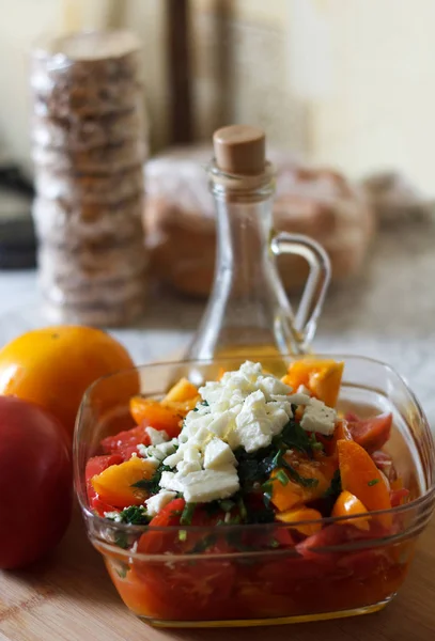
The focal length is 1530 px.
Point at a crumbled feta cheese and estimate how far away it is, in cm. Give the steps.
Location: (226, 432)
Edge pixels: (172, 489), (275, 378)
Size in the image = sqrt((275 - 172)^2 + (489 - 378)^2) = 151 px
Physical size: about 7.0 cm
Distance = focal length * physical size / size in the image = 1530 * 7.0 / 151 = 70.9 cm
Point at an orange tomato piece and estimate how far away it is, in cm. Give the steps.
Location: (363, 479)
Edge pixels: (340, 440), (390, 524)
Size in the image = sqrt((390 - 340)^2 + (524 - 440)^2) = 98 px
Physical size: about 4.4 cm
Distance = focal length * physical size / size in the image = 1530 * 4.4 / 98 = 68.7 cm
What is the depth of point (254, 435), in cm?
69.7
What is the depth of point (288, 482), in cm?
68.4
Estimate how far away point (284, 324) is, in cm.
90.7
